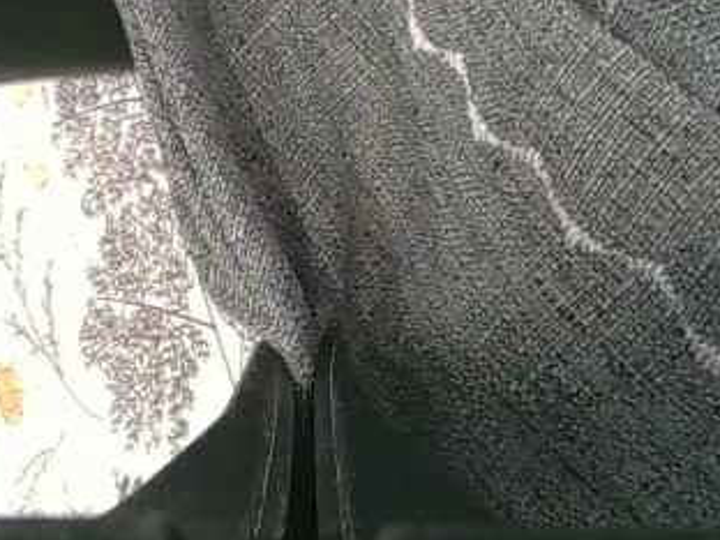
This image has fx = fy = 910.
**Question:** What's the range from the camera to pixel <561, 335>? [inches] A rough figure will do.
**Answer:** 5 in

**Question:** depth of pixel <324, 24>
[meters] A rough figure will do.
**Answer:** 0.16 m

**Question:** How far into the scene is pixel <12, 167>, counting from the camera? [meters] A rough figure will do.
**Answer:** 0.27 m

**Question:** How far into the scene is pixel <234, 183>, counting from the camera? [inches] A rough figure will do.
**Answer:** 6 in

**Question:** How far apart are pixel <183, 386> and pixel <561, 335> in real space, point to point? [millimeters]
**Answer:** 107 mm

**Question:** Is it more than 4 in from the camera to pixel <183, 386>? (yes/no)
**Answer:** yes

